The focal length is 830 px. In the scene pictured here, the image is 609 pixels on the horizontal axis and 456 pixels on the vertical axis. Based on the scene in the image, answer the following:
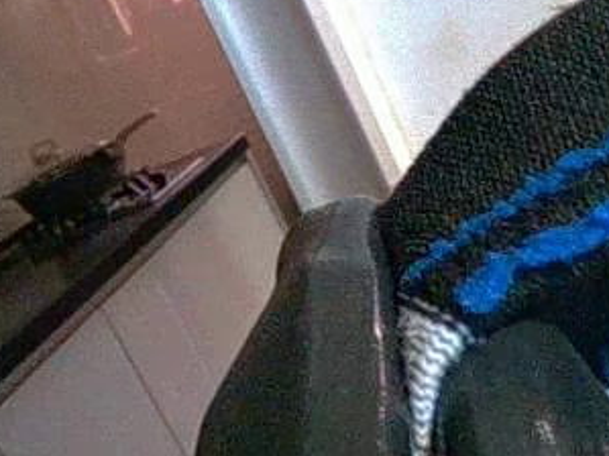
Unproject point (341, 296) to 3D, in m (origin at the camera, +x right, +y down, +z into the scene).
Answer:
(0.003, 0.005, 0.066)

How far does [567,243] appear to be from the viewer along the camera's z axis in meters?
0.069

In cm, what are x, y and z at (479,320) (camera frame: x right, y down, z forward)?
(1.4, 0.8, 7.0)

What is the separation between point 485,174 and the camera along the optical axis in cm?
7.2

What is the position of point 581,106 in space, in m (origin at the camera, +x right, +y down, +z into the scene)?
(0.024, -0.010, 0.070)

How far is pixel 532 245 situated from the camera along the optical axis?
0.070m

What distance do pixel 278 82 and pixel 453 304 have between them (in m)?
0.304

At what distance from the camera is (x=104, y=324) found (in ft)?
3.713

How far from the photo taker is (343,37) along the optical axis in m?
0.353

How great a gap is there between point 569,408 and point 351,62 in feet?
0.999

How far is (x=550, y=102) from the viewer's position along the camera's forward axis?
71 millimetres

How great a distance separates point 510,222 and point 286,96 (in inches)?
11.94

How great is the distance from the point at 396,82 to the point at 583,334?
0.949 feet

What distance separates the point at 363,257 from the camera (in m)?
0.070

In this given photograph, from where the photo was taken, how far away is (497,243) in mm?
70

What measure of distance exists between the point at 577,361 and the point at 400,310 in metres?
0.015

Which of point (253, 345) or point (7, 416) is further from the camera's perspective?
point (7, 416)

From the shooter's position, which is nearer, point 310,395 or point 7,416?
point 310,395

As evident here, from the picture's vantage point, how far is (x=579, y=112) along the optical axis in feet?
0.228
